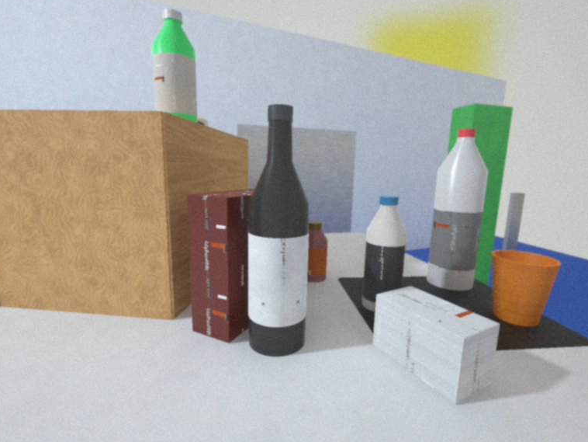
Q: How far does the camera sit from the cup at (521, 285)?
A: Roughly 45 centimetres.
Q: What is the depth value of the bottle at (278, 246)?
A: Roughly 35 centimetres.
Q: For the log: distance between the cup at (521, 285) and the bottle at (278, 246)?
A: Roughly 38 centimetres.
